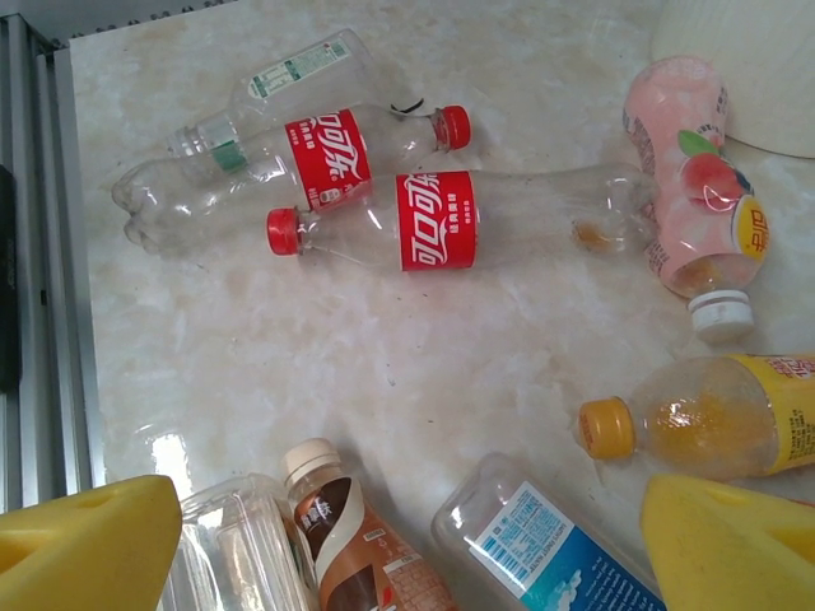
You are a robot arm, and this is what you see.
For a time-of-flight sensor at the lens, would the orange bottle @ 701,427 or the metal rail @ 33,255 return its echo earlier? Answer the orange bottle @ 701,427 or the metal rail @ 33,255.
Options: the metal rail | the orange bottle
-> the orange bottle
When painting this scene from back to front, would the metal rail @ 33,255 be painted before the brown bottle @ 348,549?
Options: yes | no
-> yes
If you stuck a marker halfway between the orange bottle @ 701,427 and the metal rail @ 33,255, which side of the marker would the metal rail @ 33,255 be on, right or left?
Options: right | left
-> left
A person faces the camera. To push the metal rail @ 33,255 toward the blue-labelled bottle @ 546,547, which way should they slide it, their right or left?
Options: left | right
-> left
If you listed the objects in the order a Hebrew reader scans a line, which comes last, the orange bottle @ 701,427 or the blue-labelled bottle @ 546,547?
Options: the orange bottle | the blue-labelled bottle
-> the blue-labelled bottle
